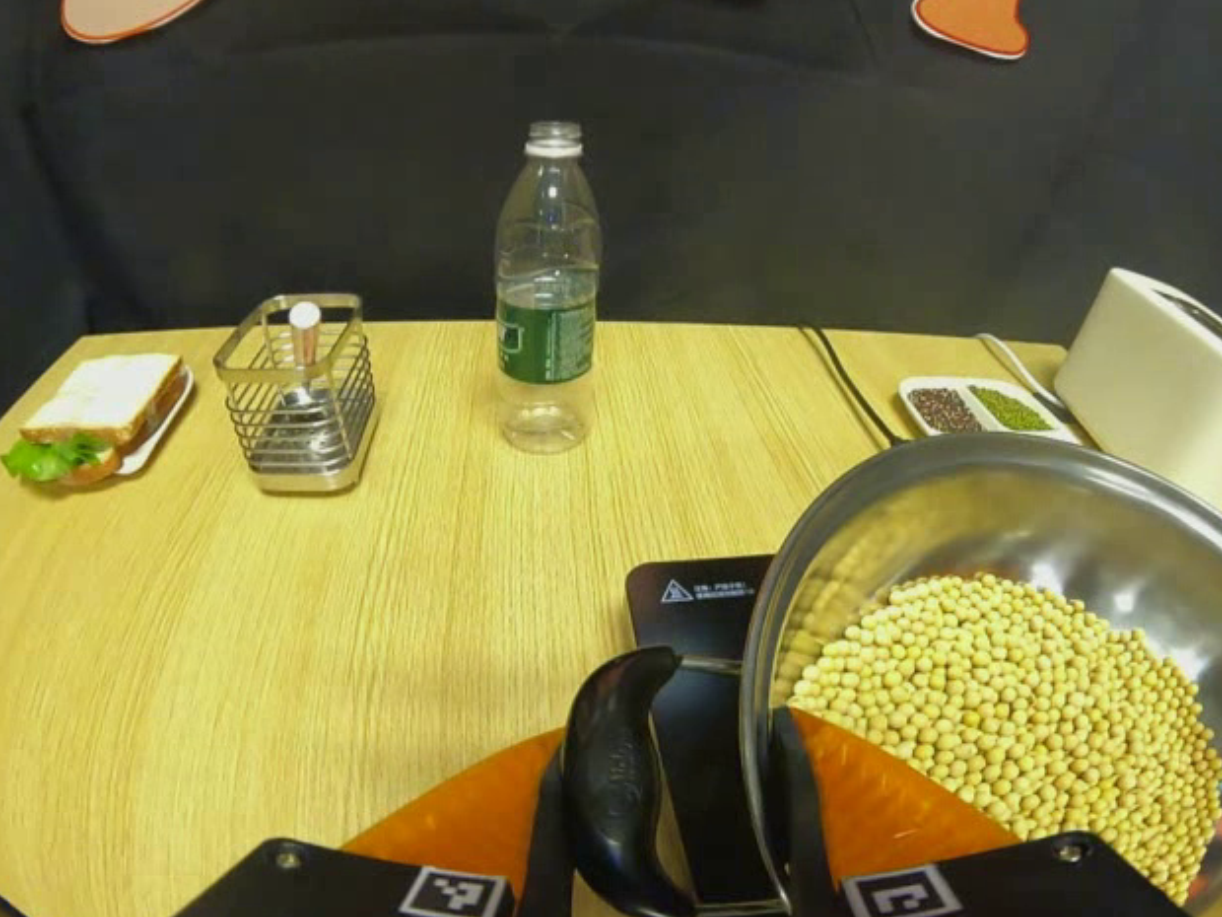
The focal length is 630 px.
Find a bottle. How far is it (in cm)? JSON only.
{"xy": [544, 223], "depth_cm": 34.3}
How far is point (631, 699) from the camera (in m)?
0.130
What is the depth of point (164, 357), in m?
0.390
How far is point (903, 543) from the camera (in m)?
0.233
